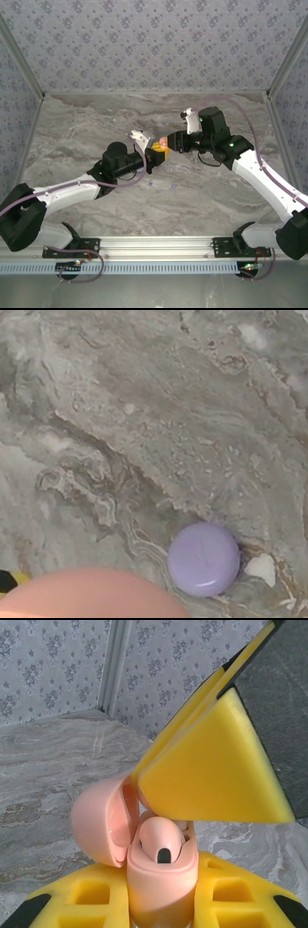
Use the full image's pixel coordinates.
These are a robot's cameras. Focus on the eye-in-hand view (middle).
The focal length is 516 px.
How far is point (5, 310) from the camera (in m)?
0.601
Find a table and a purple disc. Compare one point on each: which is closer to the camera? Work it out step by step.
Table: at (266, 359), depth ≈ 38.0 cm
Purple disc: at (203, 558), depth ≈ 33.3 cm
Comparison: 33.3 < 38.0
Closer to the camera: purple disc
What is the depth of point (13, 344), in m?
0.569
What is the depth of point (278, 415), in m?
0.359
